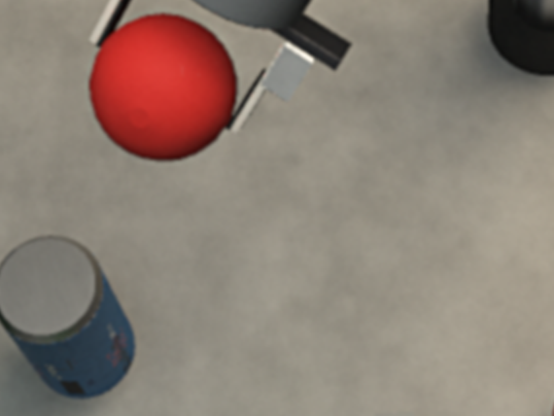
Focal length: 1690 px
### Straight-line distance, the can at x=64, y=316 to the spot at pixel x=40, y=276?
29 mm.

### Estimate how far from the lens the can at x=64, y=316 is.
960 mm.

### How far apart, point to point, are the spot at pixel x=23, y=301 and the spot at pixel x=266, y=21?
349 mm.

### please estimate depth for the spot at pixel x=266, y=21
673 mm.

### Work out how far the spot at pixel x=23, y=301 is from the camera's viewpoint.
965 mm.

